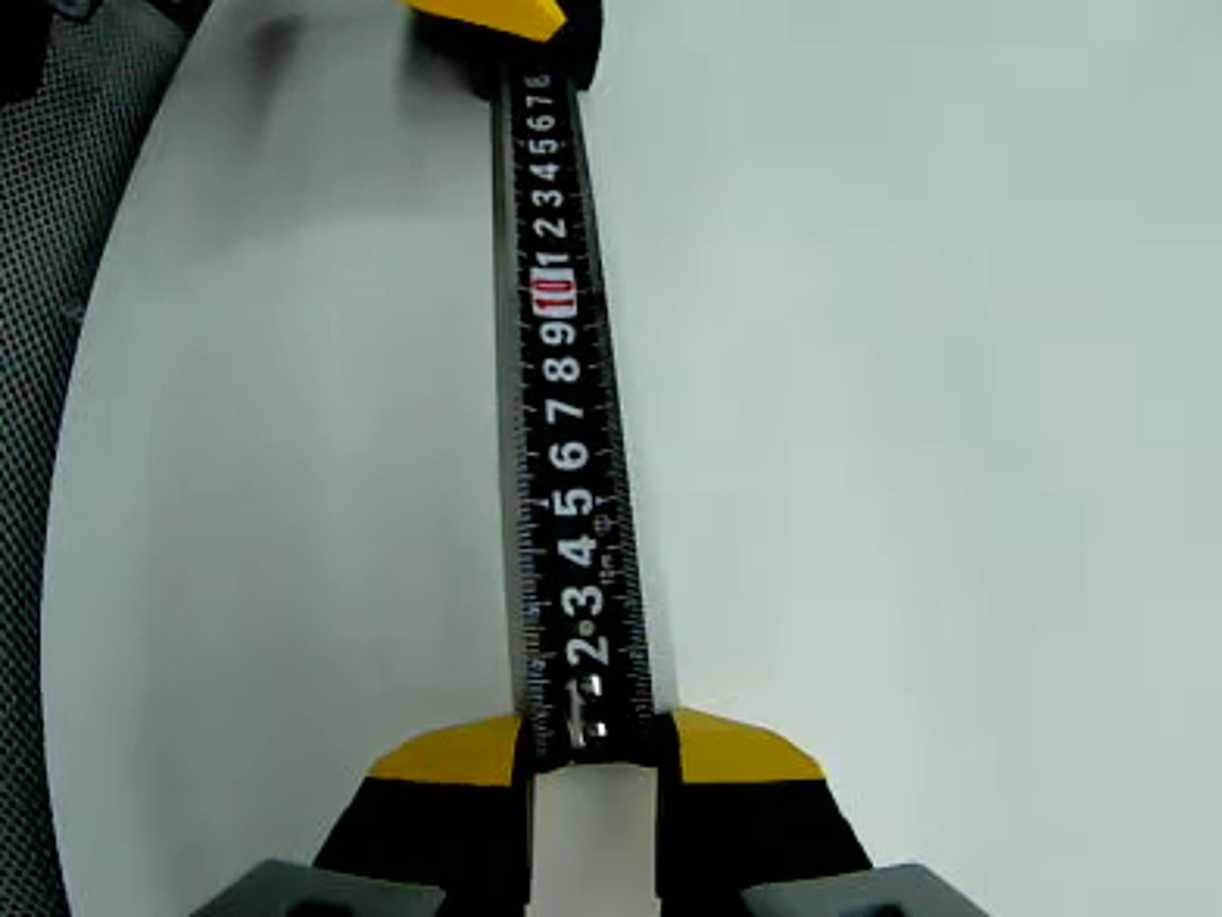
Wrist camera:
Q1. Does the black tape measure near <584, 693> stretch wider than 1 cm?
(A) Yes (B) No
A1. A

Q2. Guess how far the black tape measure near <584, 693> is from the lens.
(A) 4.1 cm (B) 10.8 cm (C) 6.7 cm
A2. B

